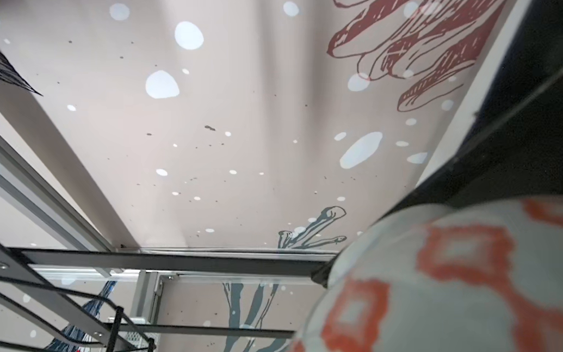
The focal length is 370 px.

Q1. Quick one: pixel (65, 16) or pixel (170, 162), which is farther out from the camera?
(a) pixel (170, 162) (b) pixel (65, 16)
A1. a

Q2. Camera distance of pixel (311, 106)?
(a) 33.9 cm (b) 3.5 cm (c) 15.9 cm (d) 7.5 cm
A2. a

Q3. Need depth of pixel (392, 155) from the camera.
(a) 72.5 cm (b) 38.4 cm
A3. b

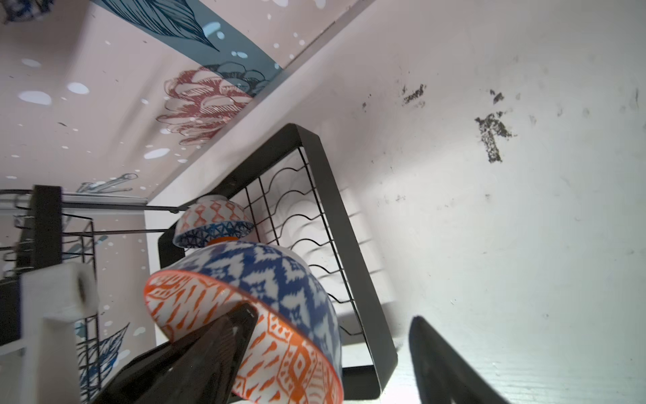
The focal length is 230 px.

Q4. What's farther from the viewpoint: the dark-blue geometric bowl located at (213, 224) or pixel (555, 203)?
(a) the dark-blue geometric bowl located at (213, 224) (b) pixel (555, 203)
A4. a

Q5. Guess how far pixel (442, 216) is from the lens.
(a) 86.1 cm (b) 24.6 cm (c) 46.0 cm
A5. b

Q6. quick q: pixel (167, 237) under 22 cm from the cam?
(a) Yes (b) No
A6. b

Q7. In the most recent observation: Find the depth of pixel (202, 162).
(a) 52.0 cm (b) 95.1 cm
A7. a

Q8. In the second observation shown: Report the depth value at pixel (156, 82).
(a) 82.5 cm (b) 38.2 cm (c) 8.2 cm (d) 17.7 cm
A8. b

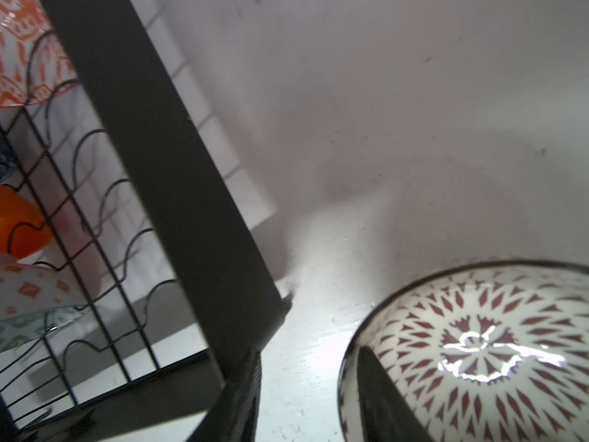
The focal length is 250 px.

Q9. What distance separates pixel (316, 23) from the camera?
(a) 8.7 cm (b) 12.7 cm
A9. b

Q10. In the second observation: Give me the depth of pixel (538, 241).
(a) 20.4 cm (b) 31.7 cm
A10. a

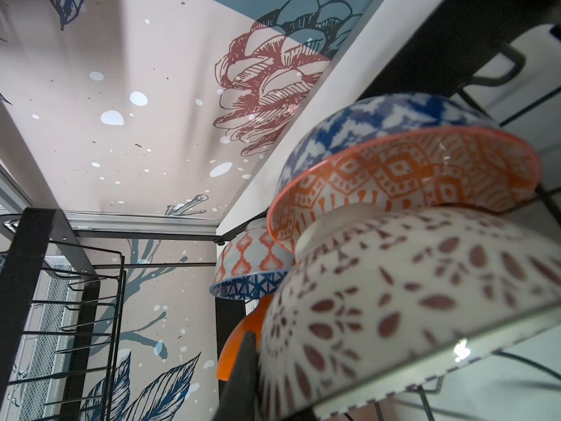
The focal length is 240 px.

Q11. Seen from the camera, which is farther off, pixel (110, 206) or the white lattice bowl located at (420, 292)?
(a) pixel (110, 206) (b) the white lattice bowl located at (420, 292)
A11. a

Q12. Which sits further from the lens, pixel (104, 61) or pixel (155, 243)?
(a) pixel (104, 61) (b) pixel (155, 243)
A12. b

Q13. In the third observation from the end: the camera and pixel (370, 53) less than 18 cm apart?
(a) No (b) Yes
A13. a

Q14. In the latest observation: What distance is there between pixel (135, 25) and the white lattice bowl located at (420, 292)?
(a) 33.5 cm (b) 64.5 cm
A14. a

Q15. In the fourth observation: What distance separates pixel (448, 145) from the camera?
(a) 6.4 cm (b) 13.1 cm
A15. b

